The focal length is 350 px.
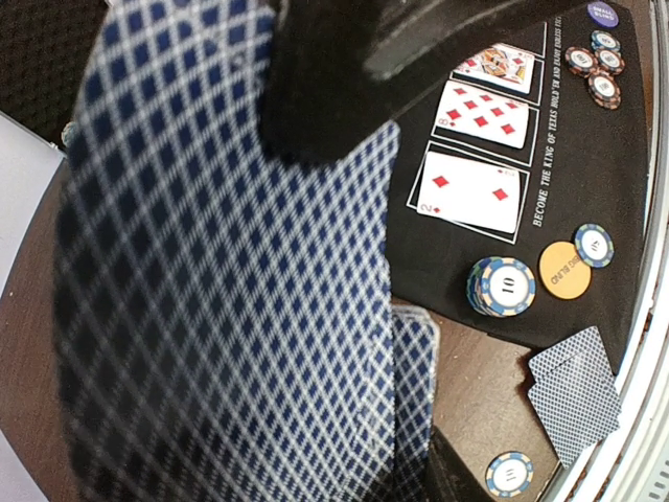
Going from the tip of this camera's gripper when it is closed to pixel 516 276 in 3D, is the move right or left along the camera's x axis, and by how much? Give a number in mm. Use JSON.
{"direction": "right", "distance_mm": 118}

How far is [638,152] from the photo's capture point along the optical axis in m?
0.26

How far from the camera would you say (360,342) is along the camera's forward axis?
2.66 inches

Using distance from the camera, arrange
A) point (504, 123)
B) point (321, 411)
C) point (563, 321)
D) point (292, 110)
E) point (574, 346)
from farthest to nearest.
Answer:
1. point (504, 123)
2. point (563, 321)
3. point (574, 346)
4. point (321, 411)
5. point (292, 110)

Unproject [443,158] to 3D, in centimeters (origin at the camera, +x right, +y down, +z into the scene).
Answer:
(8.6, -8.9, 28.9)

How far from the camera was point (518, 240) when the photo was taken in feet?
0.87

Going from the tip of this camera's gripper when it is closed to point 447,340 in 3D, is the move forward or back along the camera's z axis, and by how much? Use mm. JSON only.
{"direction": "forward", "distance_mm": 166}

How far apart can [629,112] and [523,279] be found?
0.26 metres

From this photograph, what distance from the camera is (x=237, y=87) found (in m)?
0.04

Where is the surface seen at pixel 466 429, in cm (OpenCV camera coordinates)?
(9.5, 13.0, 24.1)

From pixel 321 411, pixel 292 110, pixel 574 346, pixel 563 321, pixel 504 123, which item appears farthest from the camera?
pixel 504 123

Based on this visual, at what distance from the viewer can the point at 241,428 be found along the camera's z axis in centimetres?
5.1

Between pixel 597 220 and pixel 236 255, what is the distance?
0.32 metres

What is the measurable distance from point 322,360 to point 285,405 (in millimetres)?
11

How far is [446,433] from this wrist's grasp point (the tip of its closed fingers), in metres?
0.19

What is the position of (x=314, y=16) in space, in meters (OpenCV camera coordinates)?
(-0.003, -0.027, 0.033)

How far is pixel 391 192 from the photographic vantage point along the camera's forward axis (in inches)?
11.38

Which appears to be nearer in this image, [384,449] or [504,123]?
[384,449]

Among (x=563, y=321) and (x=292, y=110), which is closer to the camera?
(x=292, y=110)

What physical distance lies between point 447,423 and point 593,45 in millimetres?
448

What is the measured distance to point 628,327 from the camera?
0.22 meters

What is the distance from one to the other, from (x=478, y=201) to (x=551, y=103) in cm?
14.8

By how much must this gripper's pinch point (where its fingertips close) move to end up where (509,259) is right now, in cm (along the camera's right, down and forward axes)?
(11.4, -5.3, 13.2)

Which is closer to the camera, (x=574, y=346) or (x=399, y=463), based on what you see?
(x=399, y=463)

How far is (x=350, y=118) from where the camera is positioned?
4.7 centimetres

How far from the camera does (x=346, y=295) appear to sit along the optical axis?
6.4 cm

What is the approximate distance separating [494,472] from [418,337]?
236mm
